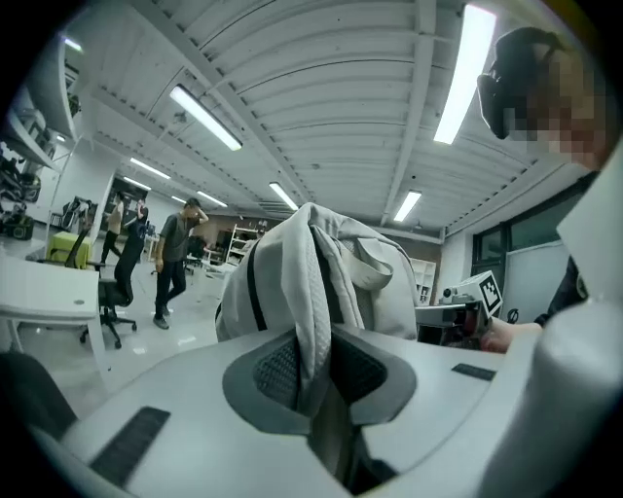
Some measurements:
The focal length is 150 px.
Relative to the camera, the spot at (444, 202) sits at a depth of 2.32 m.
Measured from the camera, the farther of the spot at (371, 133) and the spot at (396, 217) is the spot at (396, 217).
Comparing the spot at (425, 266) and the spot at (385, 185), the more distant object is the spot at (425, 266).
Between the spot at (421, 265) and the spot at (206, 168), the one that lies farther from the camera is the spot at (421, 265).
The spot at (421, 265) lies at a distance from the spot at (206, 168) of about 5.96 m.
